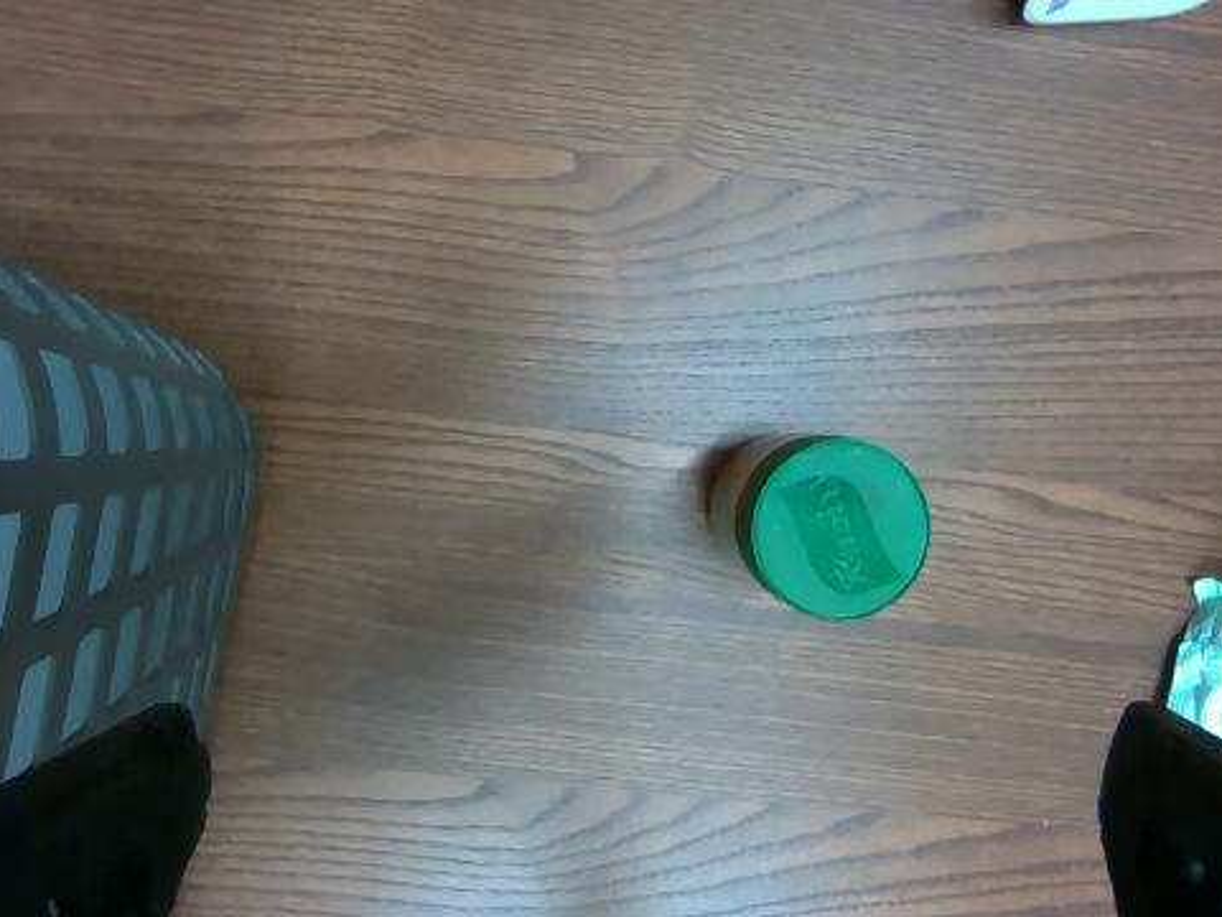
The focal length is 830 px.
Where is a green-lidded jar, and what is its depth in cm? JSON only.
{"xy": [818, 505], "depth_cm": 29.3}
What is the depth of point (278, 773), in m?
0.370
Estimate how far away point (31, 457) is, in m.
0.157
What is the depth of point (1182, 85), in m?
0.379
